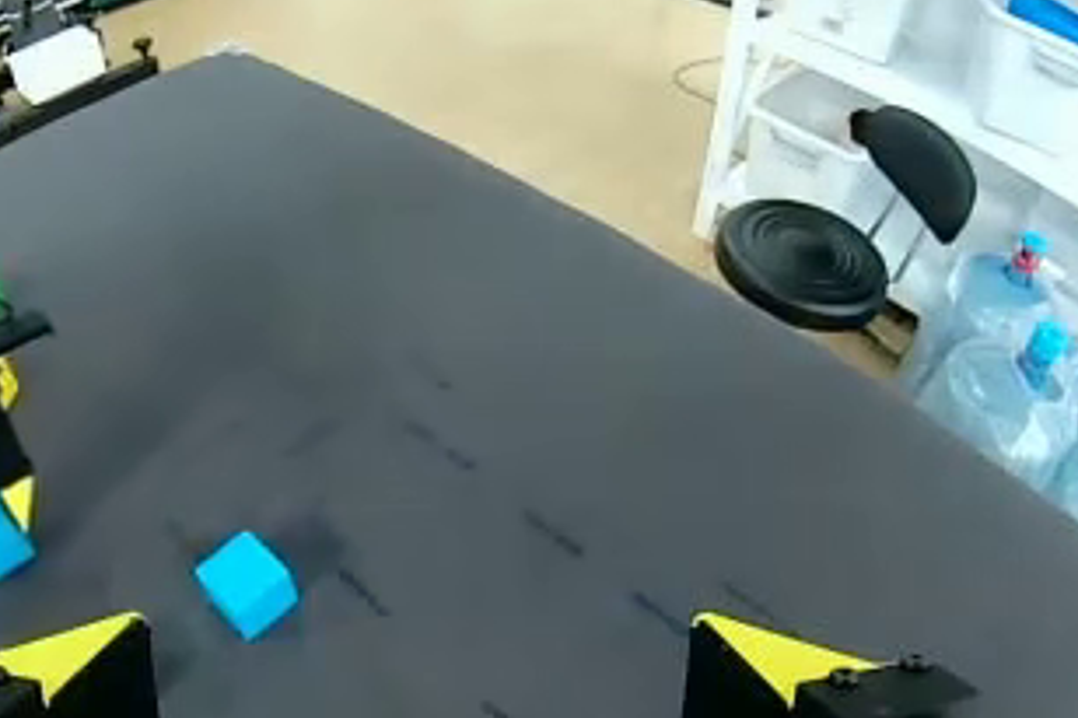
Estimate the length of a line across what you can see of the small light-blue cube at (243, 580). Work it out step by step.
True size ≈ 3.9 cm
Endpoints: (217, 554), (282, 618)
Size in the image = sqrt((282 - 217)^2 + (618 - 554)^2) = 91 px
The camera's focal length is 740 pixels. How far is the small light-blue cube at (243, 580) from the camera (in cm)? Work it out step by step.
Depth = focal length * true size / size in the image = 740 * 3.9 / 91 = 31.7 cm
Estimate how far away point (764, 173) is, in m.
1.49
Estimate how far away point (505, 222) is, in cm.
51.1
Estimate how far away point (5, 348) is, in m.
0.27
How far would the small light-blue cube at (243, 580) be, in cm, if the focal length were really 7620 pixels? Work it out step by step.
Depth = focal length * true size / size in the image = 7620 * 3.9 / 91 = 326.6 cm
